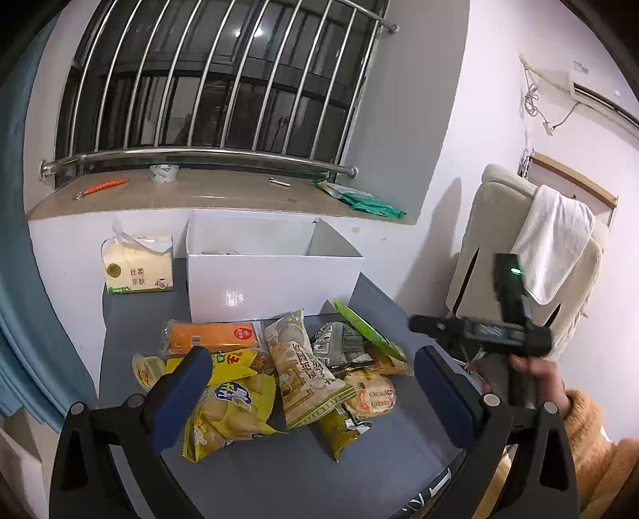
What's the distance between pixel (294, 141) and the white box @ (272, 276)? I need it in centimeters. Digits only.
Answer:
80.2
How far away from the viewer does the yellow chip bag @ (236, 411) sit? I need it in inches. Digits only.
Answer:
7.0
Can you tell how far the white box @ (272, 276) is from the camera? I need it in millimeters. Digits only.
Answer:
358
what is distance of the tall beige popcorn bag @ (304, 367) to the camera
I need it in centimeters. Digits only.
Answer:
24.5
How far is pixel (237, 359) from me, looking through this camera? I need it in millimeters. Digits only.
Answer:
260
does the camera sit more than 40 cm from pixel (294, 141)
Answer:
Yes
